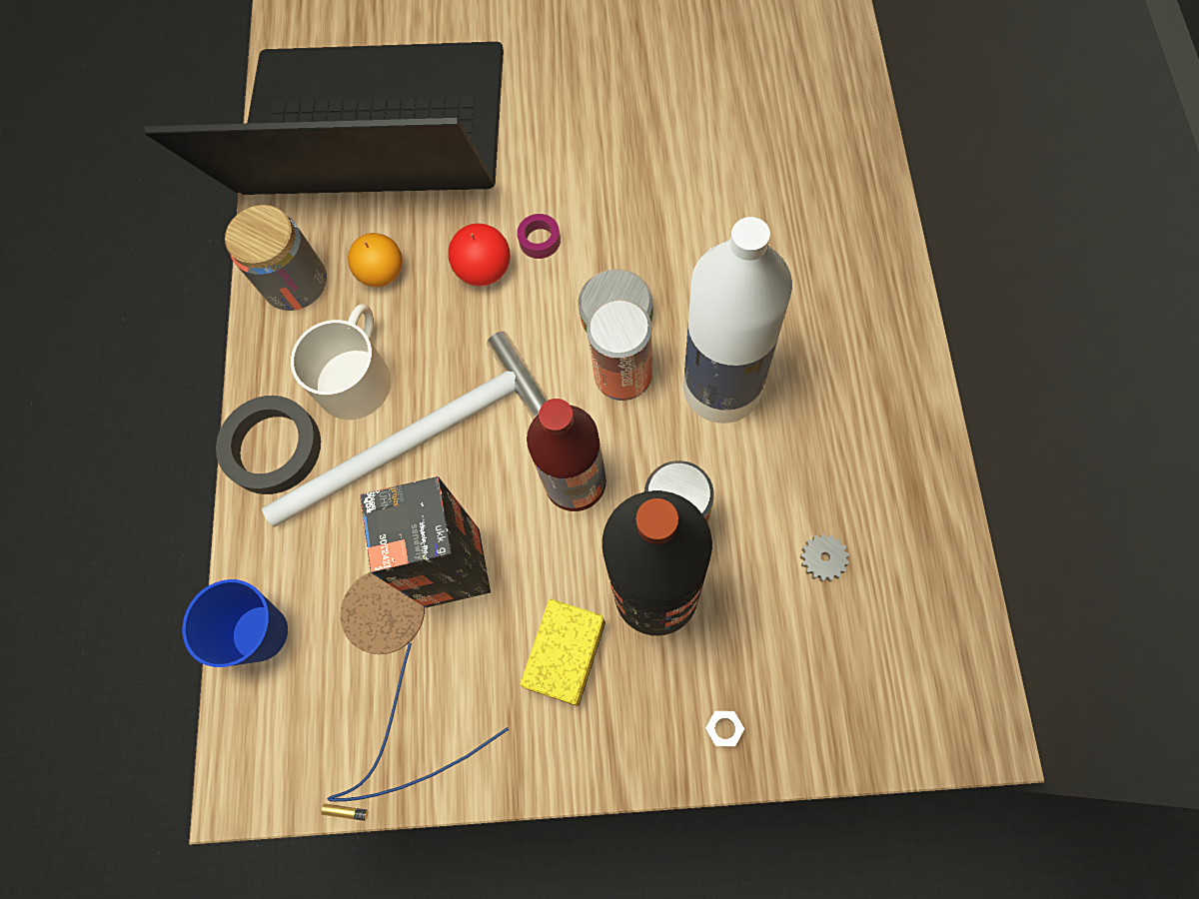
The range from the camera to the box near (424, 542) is 76 cm.
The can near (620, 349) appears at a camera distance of 88 cm.
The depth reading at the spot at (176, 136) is 92 cm.
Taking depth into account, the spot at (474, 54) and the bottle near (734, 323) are 63 cm apart.
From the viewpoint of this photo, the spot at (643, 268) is 105 cm away.
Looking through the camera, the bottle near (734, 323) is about 76 cm away.
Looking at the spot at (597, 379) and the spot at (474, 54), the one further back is the spot at (474, 54).
